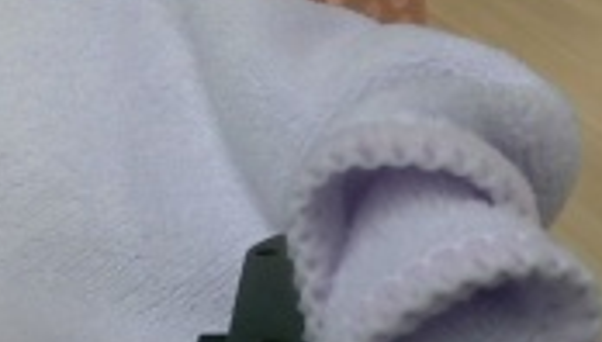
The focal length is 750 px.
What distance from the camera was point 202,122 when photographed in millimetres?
150

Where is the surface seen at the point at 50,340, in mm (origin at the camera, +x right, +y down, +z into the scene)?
(-48, 32, 142)

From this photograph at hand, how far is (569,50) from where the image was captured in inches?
14.74

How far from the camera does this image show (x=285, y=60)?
134mm

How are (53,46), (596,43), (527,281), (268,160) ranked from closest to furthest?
1. (527,281)
2. (268,160)
3. (53,46)
4. (596,43)

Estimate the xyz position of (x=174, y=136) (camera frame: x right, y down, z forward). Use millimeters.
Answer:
(-25, -7, 152)

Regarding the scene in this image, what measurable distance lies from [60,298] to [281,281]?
0.070 metres

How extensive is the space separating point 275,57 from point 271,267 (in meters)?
0.051

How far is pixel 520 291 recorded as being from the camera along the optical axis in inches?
2.85

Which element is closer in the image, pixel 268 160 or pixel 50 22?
pixel 268 160

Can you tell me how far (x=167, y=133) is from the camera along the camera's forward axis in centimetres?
15.3

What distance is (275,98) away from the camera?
12.8 centimetres

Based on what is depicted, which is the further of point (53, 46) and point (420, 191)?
point (53, 46)

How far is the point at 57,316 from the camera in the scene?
0.145 m

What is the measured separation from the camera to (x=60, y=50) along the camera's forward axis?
170mm

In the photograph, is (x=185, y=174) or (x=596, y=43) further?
(x=596, y=43)

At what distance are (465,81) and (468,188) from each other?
17mm

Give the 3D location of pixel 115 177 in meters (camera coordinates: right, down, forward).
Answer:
(-0.037, 0.002, 0.154)

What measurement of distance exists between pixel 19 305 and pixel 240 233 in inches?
1.85

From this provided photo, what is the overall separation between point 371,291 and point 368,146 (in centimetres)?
1.6

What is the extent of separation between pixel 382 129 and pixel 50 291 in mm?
94

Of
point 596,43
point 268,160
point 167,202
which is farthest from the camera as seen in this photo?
point 596,43

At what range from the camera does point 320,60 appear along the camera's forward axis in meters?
0.127
